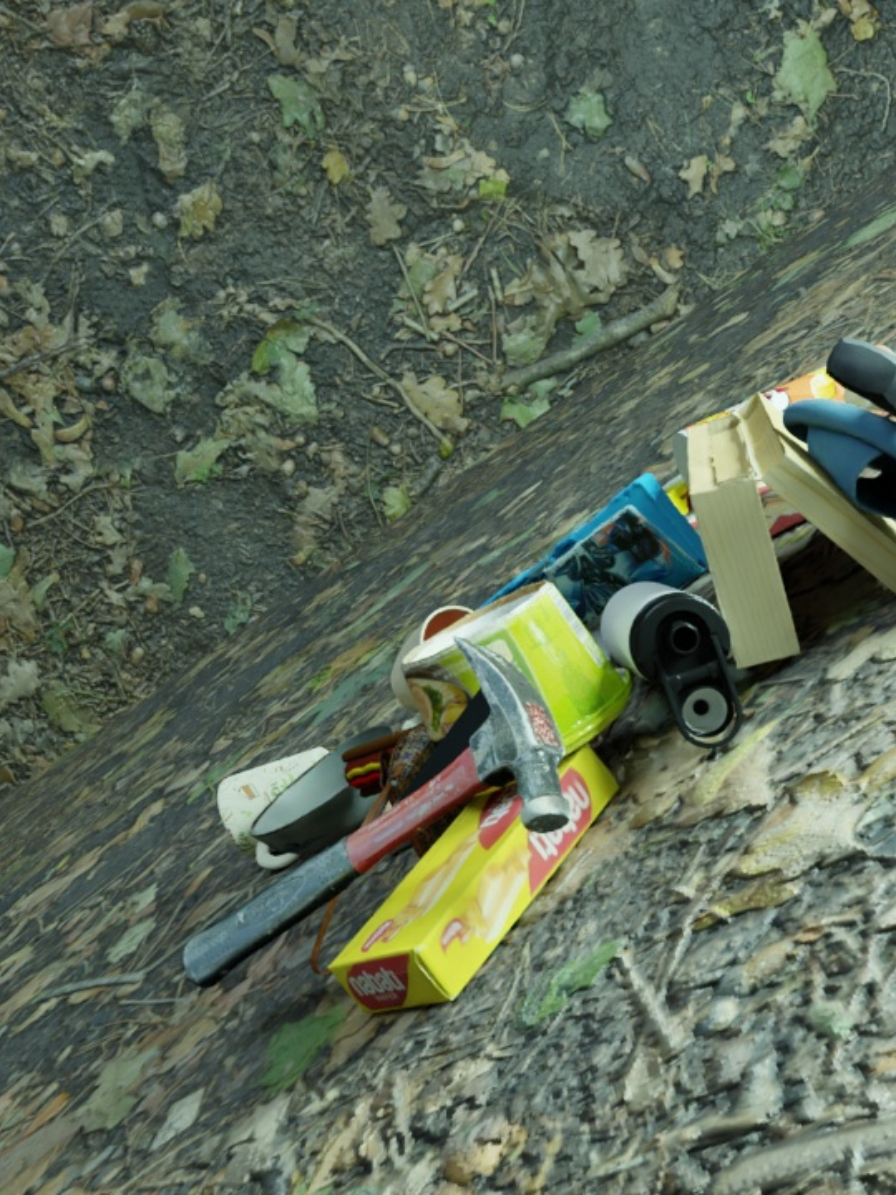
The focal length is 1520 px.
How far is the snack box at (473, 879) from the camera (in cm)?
95.3
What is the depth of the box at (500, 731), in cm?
118.6
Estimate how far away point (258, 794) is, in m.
1.339
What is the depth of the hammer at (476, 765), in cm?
95.5
